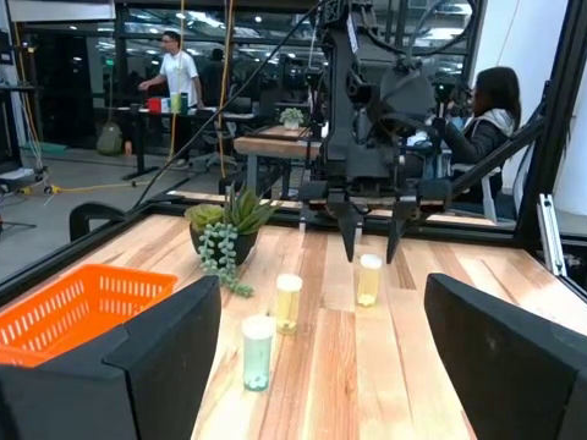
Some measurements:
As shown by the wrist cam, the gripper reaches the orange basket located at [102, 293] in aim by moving down.
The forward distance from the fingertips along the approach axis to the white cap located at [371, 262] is 0.365 meters.
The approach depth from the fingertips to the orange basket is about 0.281 meters.
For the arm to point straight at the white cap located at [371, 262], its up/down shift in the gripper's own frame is 0.164 meters down.
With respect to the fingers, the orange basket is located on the left.
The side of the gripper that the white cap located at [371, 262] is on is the right.
